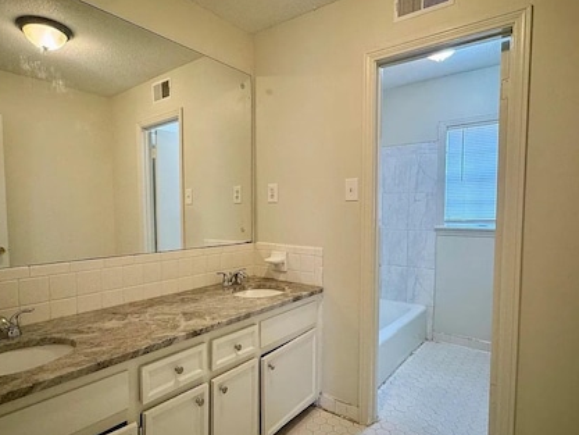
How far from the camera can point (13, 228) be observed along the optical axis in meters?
1.37

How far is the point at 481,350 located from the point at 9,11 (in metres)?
3.85

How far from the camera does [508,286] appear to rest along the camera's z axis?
5.35ft

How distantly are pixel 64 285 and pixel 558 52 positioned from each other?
7.45 ft

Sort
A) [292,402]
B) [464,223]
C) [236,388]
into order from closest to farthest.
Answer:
[236,388]
[292,402]
[464,223]

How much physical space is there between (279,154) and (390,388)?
1778 millimetres

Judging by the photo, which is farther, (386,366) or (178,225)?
(386,366)

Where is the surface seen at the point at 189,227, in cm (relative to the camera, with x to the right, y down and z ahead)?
(-60, 6, 206)

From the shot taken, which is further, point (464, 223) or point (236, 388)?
point (464, 223)

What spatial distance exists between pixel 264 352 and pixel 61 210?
1151 millimetres

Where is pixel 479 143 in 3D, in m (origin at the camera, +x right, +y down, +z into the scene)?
(1.67, -0.64, 3.31)

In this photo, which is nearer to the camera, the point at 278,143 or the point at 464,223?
the point at 278,143

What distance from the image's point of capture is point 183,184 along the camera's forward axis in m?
2.06

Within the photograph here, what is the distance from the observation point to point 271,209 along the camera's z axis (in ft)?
7.74

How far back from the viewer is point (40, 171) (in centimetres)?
147

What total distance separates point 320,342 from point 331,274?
0.43 meters

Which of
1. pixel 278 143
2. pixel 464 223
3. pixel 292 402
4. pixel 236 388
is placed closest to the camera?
pixel 236 388

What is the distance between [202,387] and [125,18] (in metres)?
1.73

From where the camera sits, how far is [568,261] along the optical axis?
152 centimetres

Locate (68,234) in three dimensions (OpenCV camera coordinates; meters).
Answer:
(-1.00, 0.08, 1.53)

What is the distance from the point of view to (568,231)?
4.99 feet

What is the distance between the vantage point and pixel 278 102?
7.57 feet

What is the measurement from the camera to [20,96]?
4.61ft
